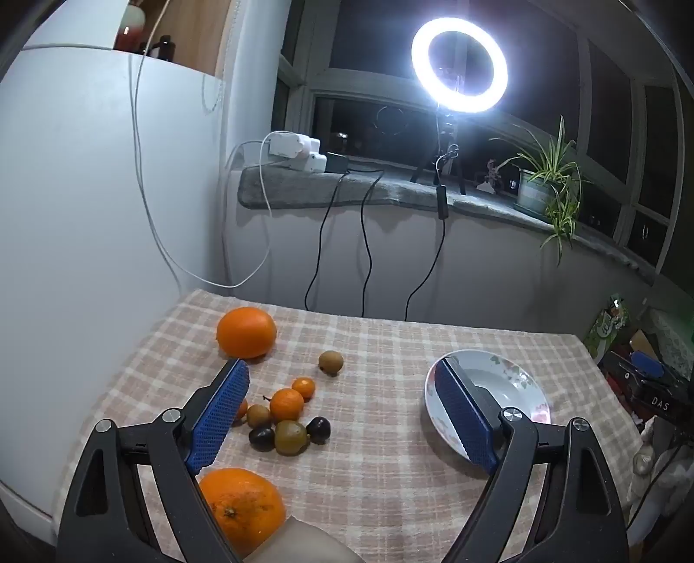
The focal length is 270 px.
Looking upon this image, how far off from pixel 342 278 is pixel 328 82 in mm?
973

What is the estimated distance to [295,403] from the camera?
0.245 metres

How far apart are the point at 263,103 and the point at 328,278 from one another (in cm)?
52.6

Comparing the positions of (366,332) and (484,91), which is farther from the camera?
(484,91)

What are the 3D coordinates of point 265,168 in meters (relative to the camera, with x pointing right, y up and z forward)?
(-0.154, 0.240, 0.483)

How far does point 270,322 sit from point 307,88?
3.759 feet

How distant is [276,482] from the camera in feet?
0.618

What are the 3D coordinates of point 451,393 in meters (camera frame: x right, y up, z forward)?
(0.043, -0.041, 0.093)

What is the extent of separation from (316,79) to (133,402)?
51.20 inches

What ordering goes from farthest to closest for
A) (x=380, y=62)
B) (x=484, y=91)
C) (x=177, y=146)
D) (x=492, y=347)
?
(x=380, y=62), (x=484, y=91), (x=492, y=347), (x=177, y=146)

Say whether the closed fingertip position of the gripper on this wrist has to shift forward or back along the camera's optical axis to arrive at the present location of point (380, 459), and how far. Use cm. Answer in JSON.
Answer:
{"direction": "forward", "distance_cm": 9.2}

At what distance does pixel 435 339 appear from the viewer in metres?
0.401

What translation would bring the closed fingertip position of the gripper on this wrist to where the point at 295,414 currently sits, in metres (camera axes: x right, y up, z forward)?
(-0.046, -0.091, 0.112)

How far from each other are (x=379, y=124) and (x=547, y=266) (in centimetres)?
96.9

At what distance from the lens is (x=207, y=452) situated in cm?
6.6

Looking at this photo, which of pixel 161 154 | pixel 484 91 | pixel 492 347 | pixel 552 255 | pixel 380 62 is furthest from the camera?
pixel 380 62

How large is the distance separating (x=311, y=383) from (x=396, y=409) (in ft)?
0.336

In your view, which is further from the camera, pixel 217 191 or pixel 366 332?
pixel 217 191

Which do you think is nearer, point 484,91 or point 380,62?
point 484,91

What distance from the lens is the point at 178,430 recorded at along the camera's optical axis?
63mm

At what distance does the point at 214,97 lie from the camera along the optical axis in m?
0.367

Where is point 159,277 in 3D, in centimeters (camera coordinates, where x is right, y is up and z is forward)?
(-28.4, 1.6, 34.6)

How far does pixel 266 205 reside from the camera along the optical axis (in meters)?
0.510

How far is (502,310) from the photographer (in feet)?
2.039

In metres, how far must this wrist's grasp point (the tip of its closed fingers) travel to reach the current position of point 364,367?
0.218

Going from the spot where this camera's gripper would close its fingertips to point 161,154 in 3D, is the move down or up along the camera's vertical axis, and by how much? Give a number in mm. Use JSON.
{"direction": "up", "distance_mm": 227}

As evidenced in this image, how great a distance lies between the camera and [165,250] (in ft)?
1.131
